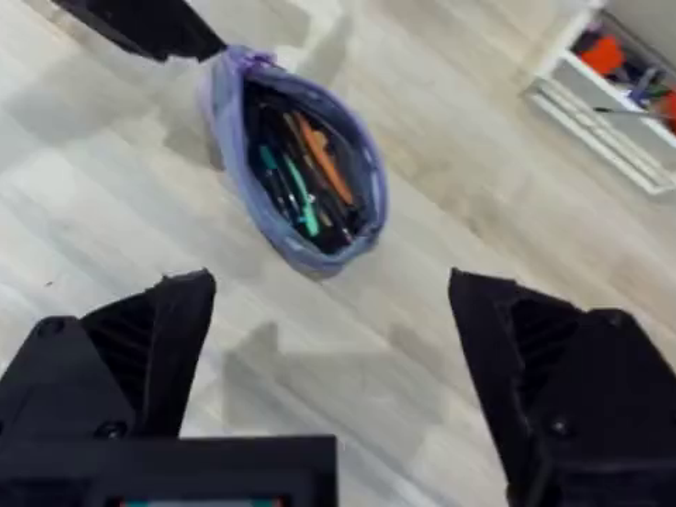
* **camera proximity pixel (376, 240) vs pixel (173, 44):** Pixel (173, 44)
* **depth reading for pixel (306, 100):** 41.8 cm
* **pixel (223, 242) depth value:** 47.0 cm
